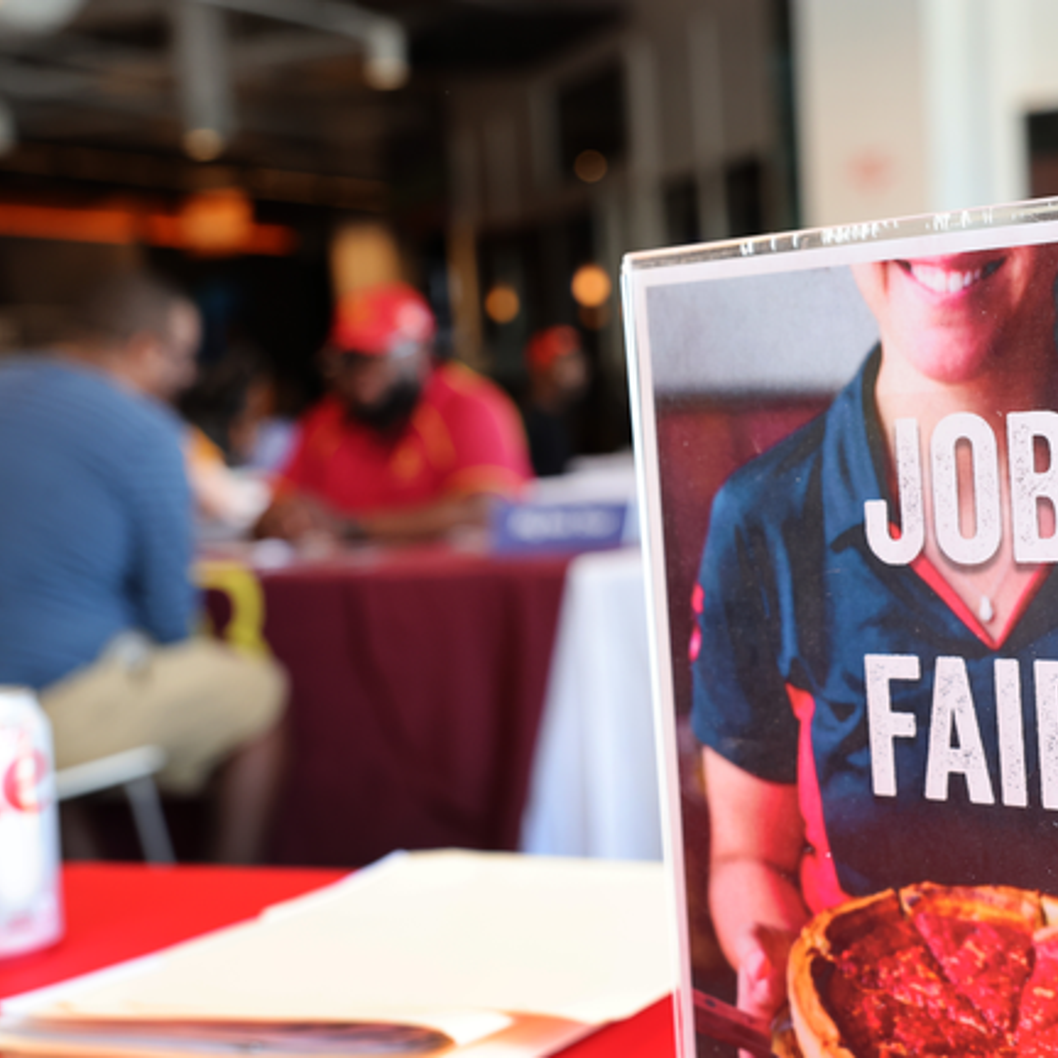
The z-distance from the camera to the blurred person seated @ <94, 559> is 143.8 inches.
